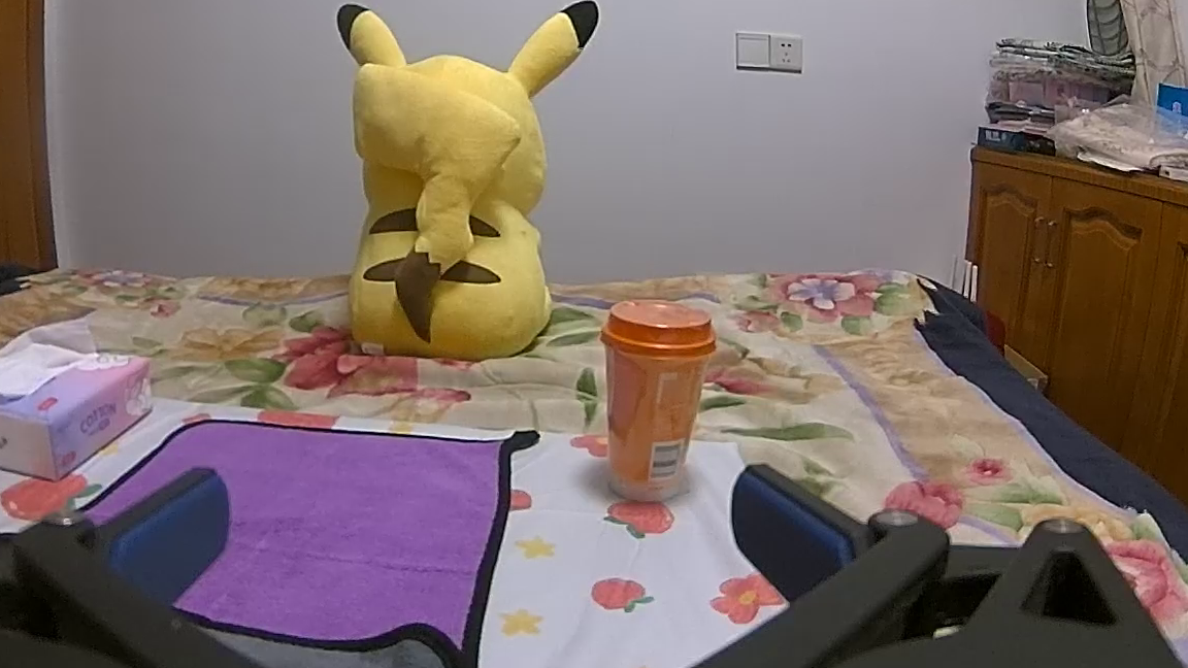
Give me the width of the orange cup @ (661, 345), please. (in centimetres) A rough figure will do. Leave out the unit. 6
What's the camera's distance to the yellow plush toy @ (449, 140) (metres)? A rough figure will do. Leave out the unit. 0.81
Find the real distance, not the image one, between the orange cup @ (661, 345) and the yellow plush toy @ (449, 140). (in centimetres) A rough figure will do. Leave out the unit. 40
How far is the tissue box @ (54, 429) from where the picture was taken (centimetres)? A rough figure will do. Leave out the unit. 51
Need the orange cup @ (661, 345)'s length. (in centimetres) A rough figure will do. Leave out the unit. 14
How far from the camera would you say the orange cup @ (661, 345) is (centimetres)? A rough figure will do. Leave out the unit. 50
